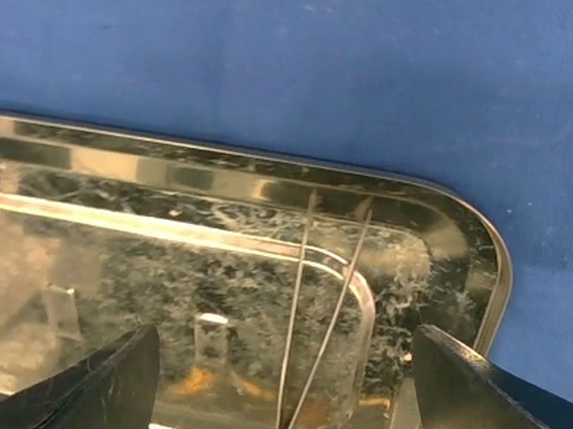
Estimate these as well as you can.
Operator: Tell me if the surface at (164, 379) is farther away than the surface at (107, 54). Yes or no?
Robot: yes
Operator: How far is the surface at (191, 246) from where the picture was taken? Answer in inches.
Robot: 7.5
Operator: Looking at this photo, is the surface at (547, 311) farther from the camera than the surface at (47, 406)? Yes or no?
Robot: yes
Operator: Tell me how far into the scene the surface at (198, 273) sits, measured from the camera. Answer in inches.
Robot: 7.7
Operator: How much distance separates the camera from the surface at (564, 346)? Answer in inches.
Robot: 7.1
Operator: How long would a straight line from the surface at (107, 54) to the surface at (198, 273) be? Answer in inches.
Robot: 2.9
